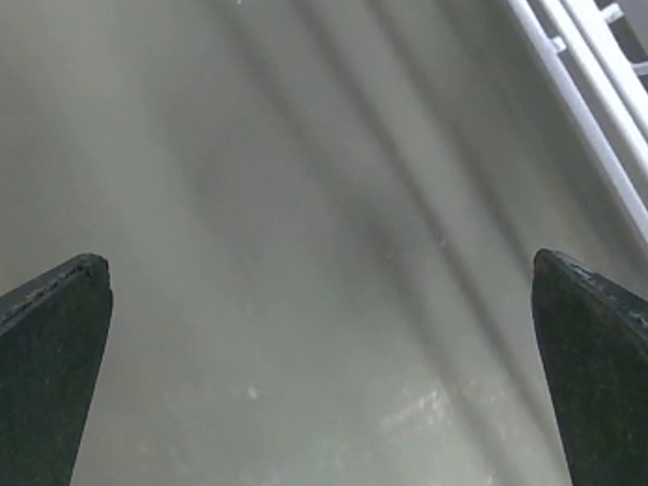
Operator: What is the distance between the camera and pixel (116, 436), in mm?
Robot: 203 mm
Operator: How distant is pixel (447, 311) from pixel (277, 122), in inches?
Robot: 2.6 in
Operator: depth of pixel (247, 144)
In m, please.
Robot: 0.189 m
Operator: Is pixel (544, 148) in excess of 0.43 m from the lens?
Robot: no
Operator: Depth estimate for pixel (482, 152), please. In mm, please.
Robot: 188 mm
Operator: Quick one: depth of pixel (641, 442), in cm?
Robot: 10.1 cm
